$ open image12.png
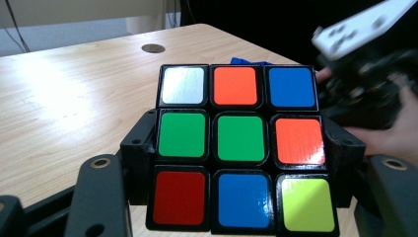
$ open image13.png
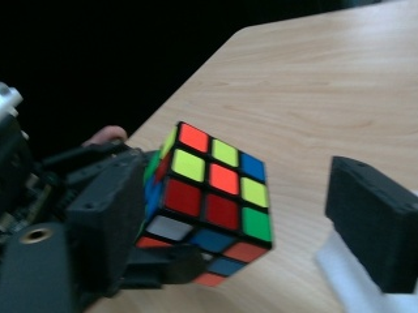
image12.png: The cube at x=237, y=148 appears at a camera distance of 8 cm.
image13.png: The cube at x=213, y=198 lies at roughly 13 cm from the camera.
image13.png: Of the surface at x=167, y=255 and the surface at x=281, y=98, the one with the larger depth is the surface at x=281, y=98.
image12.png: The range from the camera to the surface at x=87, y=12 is 138 cm.
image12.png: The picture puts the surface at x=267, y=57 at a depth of 51 cm.
